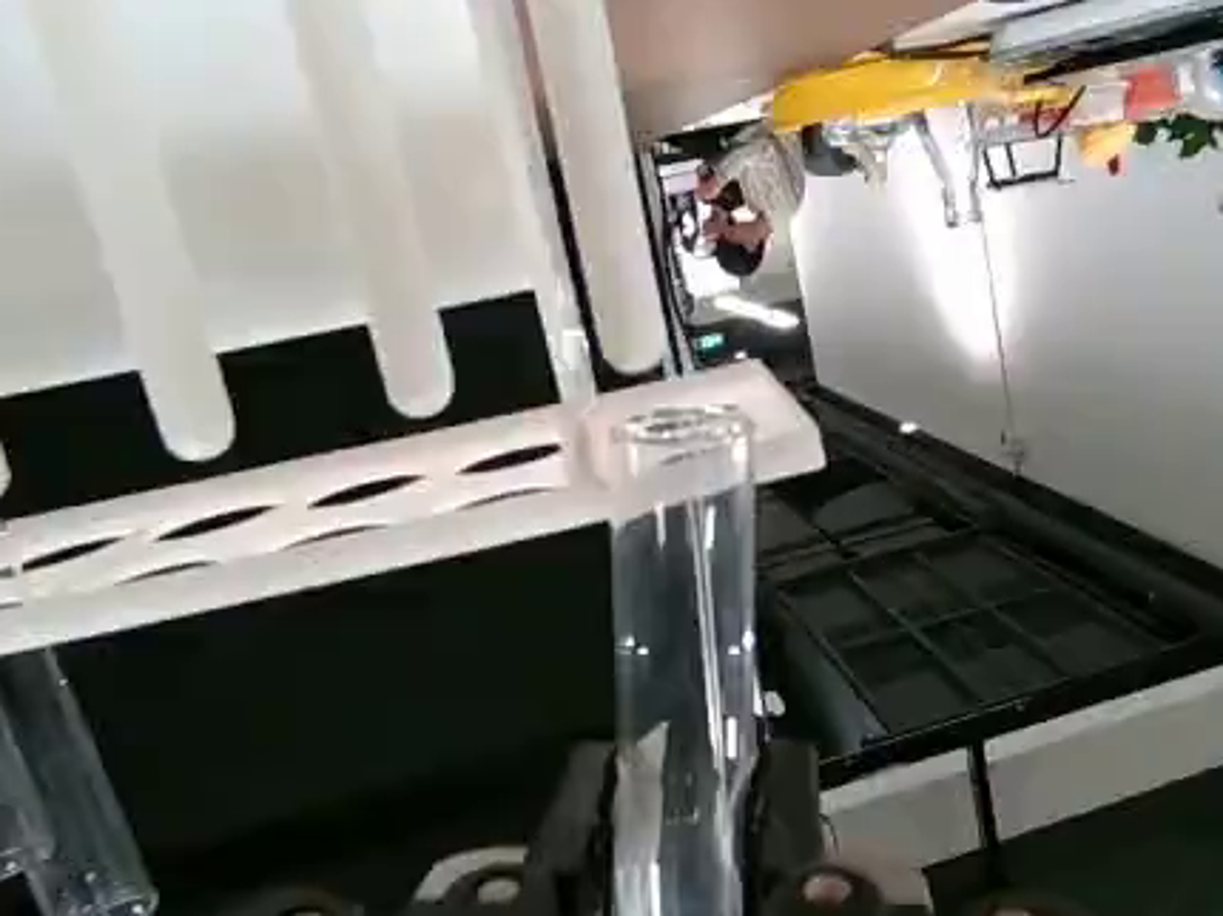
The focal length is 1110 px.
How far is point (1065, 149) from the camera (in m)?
1.15
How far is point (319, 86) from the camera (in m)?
0.14
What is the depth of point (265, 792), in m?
1.37
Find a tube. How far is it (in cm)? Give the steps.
Location: (684, 527)
Edge pixels: (617, 760), (753, 758)
Apparent span = sqrt((753 - 617)**2 + (760 - 758)**2) = 136 px
Real span ~ 1.7 cm
Distance = focal length * real span / apparent span = 1110 * 1.7 / 136 = 13.9 cm
